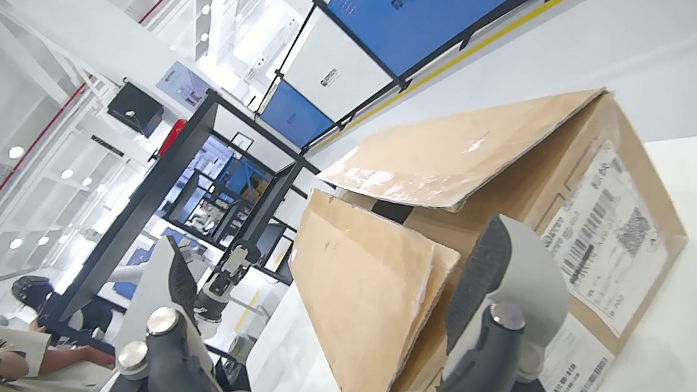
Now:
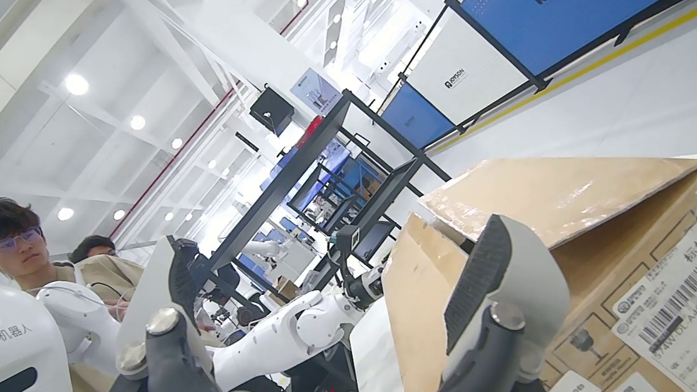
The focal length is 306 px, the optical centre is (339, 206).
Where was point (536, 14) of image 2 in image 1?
[395, 18]
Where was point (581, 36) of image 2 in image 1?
[435, 40]
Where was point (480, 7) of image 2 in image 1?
[345, 9]
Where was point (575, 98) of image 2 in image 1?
[433, 95]
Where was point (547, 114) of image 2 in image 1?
[413, 110]
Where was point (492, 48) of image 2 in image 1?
[362, 49]
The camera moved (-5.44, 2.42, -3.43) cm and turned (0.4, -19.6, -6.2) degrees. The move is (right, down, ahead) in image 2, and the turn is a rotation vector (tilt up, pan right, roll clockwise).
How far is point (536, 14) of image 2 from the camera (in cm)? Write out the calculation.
Match in image 1: (395, 18)
Lens distortion: too large to triangulate
Depth ~ 210.2 cm
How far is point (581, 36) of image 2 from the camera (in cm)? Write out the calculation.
Match in image 1: (435, 40)
Lens distortion: too large to triangulate
Depth ~ 204.1 cm
